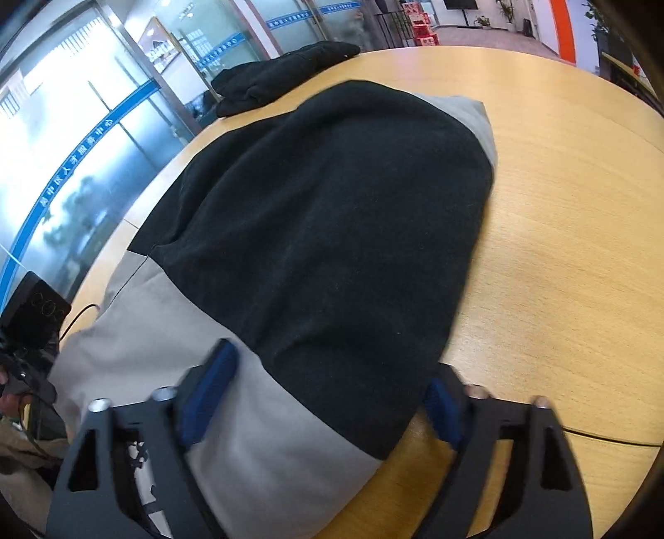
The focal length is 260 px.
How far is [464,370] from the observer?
0.10 metres

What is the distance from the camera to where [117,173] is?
4.077 ft

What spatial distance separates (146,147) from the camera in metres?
1.34

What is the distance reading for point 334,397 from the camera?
0.283ft

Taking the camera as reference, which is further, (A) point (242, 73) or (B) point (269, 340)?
(A) point (242, 73)

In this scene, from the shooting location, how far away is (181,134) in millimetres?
1493

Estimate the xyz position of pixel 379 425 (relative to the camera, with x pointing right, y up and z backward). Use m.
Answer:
(0.022, -0.056, -0.082)

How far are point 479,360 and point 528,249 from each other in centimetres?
6.7

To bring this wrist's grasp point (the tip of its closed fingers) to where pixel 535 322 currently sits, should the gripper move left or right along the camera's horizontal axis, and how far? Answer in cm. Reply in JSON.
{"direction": "right", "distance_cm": 10.4}

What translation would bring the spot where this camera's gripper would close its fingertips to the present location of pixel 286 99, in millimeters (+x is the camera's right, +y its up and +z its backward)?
(-85, 472, -401)

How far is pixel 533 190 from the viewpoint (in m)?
0.12

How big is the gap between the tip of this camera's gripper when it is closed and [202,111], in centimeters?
319.0

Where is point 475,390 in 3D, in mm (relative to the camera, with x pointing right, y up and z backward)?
(55, -41, -71)

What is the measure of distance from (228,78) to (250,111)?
173 millimetres

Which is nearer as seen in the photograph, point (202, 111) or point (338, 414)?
point (338, 414)

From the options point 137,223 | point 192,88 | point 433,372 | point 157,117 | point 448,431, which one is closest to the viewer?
point 448,431

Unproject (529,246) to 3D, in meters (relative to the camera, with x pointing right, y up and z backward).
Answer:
(0.116, 0.015, -0.107)

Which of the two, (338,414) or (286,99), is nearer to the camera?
(338,414)

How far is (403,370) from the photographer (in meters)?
0.09

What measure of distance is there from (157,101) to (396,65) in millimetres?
1685

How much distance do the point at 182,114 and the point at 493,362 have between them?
2083 mm

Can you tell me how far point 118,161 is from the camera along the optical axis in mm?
1211

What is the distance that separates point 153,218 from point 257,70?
69.9 centimetres

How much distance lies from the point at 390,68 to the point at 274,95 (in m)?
0.30

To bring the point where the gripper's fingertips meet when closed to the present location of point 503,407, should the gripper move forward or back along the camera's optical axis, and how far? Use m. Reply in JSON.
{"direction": "back", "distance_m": 0.071}

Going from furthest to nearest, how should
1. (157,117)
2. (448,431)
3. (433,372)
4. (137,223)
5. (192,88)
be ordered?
1. (192,88)
2. (157,117)
3. (137,223)
4. (433,372)
5. (448,431)

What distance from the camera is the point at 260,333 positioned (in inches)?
4.32
